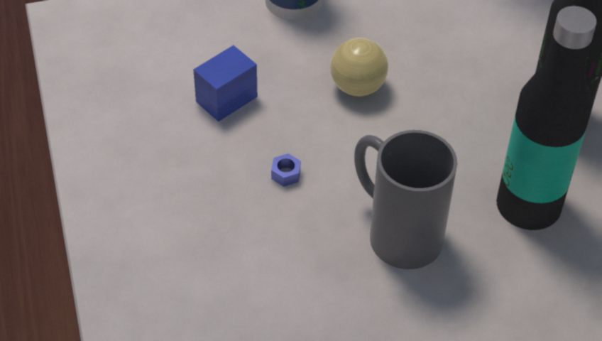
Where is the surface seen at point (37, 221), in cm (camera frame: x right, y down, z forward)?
(-47.4, 9.2, 216.9)

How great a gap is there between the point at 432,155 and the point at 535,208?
111mm

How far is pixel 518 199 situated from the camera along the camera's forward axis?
3.476 ft

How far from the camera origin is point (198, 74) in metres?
1.141

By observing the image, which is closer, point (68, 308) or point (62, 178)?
point (62, 178)

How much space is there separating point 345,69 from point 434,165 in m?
0.164

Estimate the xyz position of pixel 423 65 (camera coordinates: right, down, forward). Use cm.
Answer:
(12.4, -10.7, 121.5)

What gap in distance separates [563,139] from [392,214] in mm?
153

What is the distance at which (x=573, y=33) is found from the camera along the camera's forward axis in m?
0.917

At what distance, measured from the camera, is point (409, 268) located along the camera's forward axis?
3.459 feet

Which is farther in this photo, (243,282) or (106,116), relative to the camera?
(106,116)

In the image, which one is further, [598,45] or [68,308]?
[68,308]

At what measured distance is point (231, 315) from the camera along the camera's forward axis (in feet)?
3.356

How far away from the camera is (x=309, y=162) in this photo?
113.2 cm

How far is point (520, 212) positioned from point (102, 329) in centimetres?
37.9

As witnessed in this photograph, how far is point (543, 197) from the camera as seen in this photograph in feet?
3.438

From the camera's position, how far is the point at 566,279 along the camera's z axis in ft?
3.448
